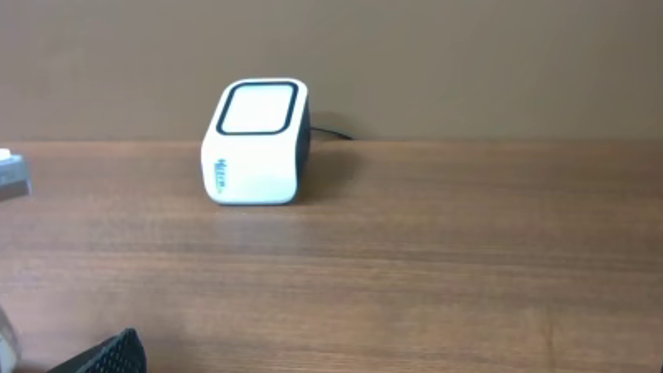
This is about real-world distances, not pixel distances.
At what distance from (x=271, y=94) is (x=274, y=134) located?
0.209 ft

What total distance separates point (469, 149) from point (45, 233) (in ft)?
1.406

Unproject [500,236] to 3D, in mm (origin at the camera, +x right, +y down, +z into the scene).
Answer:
(144, 43, 440)

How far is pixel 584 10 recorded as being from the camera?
1.717ft

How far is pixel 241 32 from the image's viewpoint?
2.005ft

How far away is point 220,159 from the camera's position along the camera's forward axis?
20.28 inches

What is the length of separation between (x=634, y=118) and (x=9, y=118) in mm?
764

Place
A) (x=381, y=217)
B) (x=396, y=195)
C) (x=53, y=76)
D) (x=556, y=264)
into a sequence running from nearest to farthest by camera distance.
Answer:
(x=556, y=264) < (x=381, y=217) < (x=396, y=195) < (x=53, y=76)

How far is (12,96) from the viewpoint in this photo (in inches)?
27.93

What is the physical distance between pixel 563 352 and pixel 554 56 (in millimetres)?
351

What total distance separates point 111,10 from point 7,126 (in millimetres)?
228

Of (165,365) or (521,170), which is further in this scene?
(521,170)

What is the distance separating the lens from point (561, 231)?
17.22 inches

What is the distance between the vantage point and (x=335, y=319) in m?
0.377

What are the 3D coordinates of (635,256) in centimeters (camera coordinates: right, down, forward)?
(24.0, 5.6, 39.5)

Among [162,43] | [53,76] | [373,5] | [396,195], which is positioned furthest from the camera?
[53,76]

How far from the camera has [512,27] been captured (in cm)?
54.7

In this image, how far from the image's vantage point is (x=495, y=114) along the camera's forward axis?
598 mm

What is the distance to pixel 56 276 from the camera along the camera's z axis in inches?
18.14

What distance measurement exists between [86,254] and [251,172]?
152mm

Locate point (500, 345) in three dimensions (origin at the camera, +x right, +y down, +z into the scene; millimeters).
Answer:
(109, 102, 336)

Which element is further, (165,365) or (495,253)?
(495,253)

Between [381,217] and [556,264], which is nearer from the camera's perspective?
[556,264]
